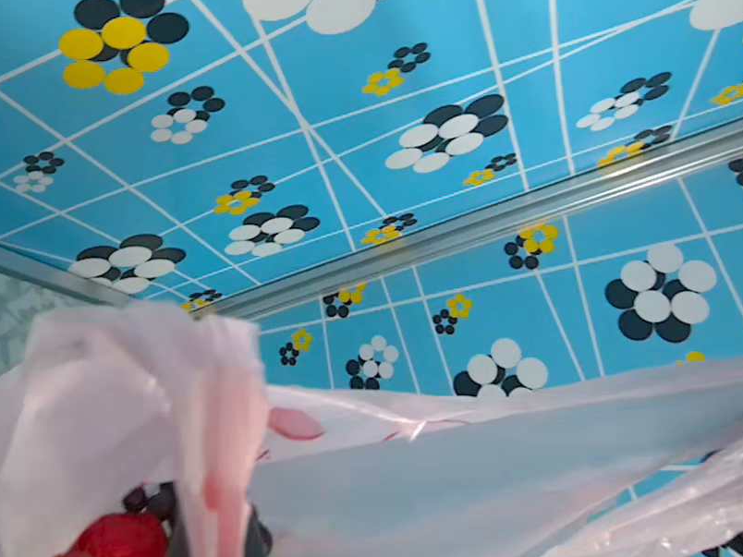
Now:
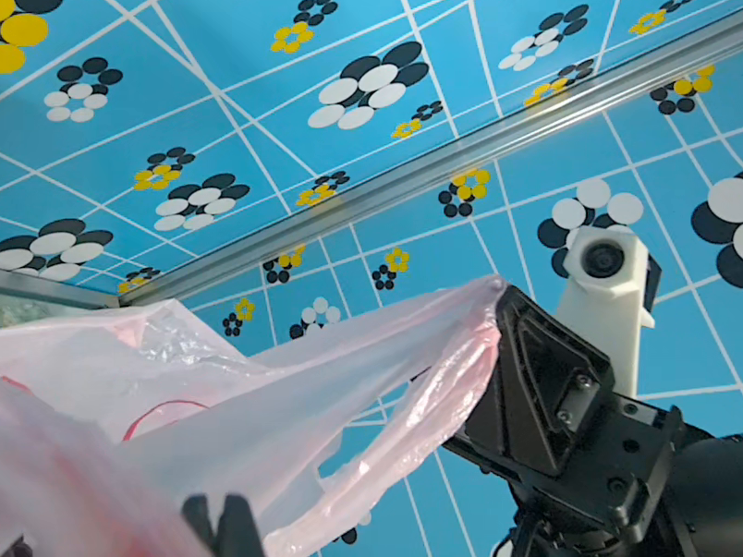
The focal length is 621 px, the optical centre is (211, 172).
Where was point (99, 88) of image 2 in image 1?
[201, 114]
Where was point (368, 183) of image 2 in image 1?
[434, 227]
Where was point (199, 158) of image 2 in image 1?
[278, 188]
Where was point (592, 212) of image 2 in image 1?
[663, 277]
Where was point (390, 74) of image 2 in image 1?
[470, 123]
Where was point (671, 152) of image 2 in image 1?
out of view
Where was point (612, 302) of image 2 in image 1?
moved
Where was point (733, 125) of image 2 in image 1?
out of view
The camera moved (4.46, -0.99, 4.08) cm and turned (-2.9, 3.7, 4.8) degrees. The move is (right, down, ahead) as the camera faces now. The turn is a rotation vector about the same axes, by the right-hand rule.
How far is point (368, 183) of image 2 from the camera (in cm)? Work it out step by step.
In image 1: (434, 227)
Lens distortion: small
Corrected for the turn = (434, 227) rotated by (2.9, -3.7, -4.8) degrees = (392, 178)
Disparity in x = 392 - 368 = 24 px
Pixels from centre = 392 - 211 = 181 px
Depth = (focal length × move right - pixels from centre × move ahead) / disparity = (621 × 4.46 - 181 × 4.08) / 24 = (2769.66 - 738.48) / 24 = 2031.18 / 24 = 84.6 cm
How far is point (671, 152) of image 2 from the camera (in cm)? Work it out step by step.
In image 1: out of view, so can't triangulate
Depth by eye ≈ 73.0 cm
